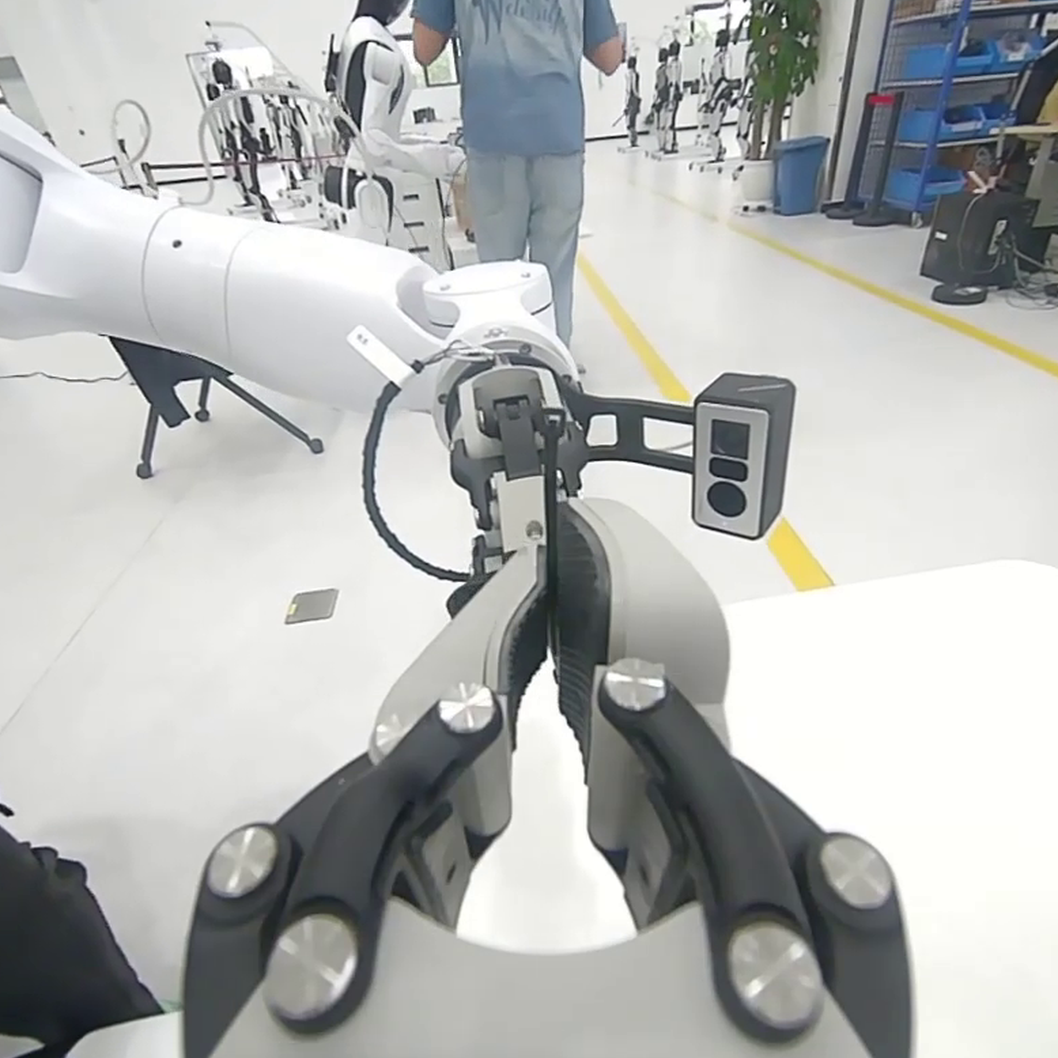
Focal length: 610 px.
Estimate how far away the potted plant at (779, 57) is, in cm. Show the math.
Physical size: about 46.6 cm
Opposite edges: (748, 57), (816, 59)
Size in pixels = sqrt((816 - 748)^2 + (59 - 57)^2) = 68 px
Depth = focal length * physical size / size in pixels = 610 * 46.6 / 68 = 418.0 cm
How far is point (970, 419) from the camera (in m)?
2.120
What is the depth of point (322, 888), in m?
0.064
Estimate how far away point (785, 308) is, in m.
3.231
